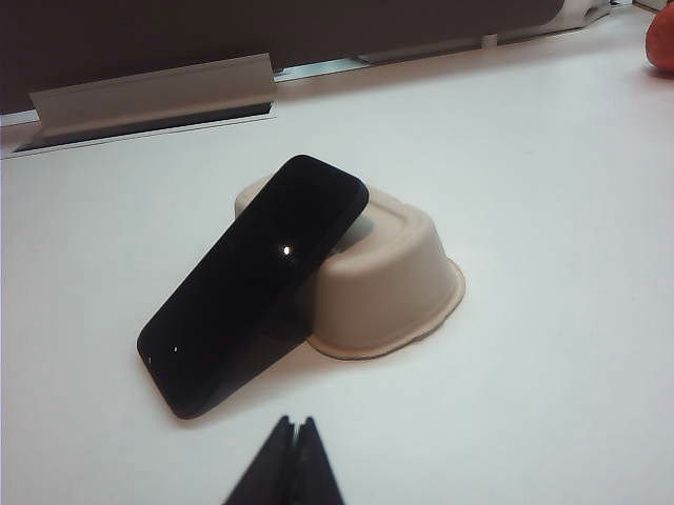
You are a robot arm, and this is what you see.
the upturned cream tray span across	7.7 cm.
camera depth of the upturned cream tray	27.1 cm.
